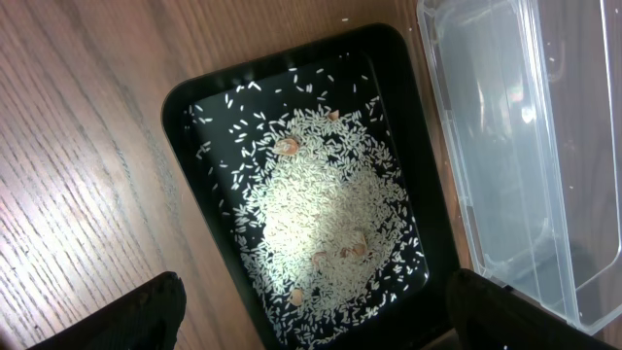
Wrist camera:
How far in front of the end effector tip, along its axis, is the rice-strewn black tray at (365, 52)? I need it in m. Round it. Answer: 0.22 metres
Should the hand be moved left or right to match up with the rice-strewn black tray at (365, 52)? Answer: right
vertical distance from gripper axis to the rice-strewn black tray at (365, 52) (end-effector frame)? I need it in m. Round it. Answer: 0.05 metres up
